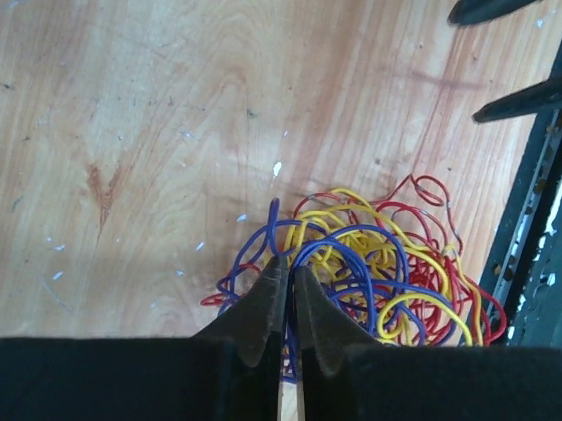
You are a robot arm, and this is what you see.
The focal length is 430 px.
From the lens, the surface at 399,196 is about 21.2 centimeters away.
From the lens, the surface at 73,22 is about 15.3 centimeters away.
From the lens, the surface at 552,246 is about 25.9 centimeters away.
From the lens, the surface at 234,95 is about 17.7 centimeters away.
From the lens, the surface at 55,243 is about 16.3 centimeters away.
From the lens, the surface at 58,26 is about 15.2 centimeters away.
